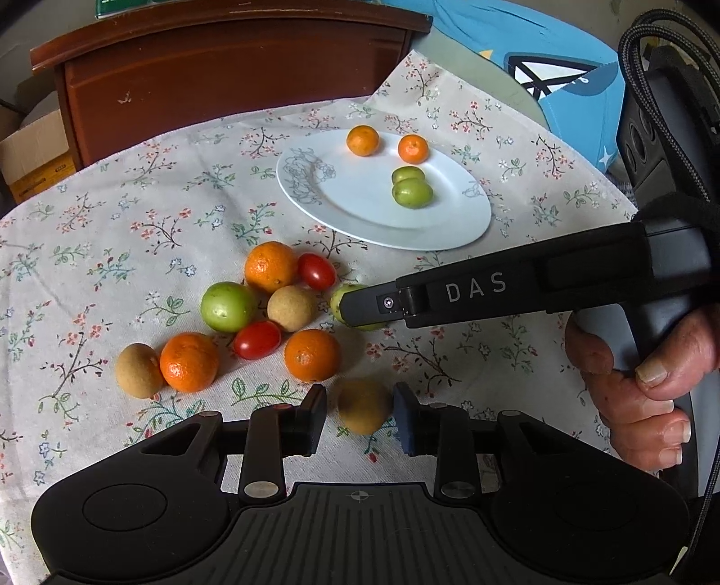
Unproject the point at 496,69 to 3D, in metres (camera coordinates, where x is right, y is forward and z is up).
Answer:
(0.166, 0.309, 0.297)

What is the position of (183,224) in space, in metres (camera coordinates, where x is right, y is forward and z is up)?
(-0.140, 0.232, 0.068)

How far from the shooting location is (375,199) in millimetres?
285

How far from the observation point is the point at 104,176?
0.249 metres

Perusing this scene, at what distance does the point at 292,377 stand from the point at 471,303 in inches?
4.47

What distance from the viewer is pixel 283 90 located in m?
0.342

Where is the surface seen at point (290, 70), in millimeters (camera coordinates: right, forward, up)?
(-85, 324, 290)

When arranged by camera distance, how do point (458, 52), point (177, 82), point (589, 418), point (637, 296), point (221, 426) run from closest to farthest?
point (637, 296) → point (221, 426) → point (589, 418) → point (177, 82) → point (458, 52)

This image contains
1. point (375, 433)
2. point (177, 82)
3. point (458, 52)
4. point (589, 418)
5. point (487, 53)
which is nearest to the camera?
point (375, 433)

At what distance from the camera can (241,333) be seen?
174mm

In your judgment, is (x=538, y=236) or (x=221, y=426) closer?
(x=221, y=426)

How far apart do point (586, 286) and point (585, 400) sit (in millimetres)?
178

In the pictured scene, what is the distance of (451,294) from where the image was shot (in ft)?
0.339

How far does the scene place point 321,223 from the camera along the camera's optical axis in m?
0.261

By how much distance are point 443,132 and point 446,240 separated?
0.787 feet

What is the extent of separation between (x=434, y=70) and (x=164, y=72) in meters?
0.334

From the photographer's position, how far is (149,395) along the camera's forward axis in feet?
0.475

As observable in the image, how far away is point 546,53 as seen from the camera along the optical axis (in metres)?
0.250

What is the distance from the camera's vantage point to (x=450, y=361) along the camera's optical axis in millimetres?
203

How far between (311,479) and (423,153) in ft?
1.044

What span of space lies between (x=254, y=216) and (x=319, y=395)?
17.4 centimetres

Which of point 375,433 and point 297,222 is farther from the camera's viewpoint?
point 297,222

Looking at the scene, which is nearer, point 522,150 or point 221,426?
point 221,426
